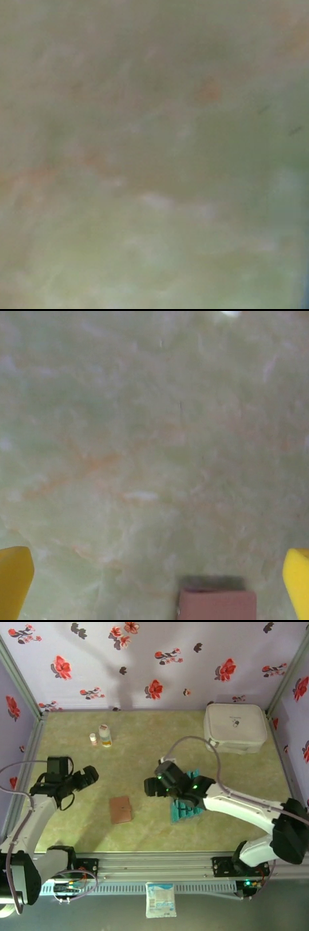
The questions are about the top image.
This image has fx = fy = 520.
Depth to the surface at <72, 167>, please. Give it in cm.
Roughly 25.6 centimeters
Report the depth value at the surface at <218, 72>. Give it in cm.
Roughly 25.6 centimeters
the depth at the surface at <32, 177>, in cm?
Roughly 25.8 centimeters
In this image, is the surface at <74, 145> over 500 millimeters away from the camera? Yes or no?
No
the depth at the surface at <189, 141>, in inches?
Roughly 9.9 inches
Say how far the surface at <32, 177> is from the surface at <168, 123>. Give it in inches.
Roughly 2.9 inches
